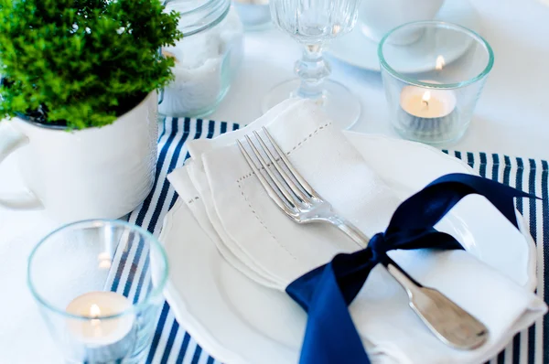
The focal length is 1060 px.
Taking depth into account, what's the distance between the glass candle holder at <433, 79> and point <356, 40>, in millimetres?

74

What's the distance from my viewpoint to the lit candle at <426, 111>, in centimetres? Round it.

76

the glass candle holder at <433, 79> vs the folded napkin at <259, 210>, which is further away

glass candle holder

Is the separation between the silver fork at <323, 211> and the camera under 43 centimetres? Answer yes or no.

no

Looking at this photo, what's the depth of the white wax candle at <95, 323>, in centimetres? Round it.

58

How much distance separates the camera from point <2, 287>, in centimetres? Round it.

66

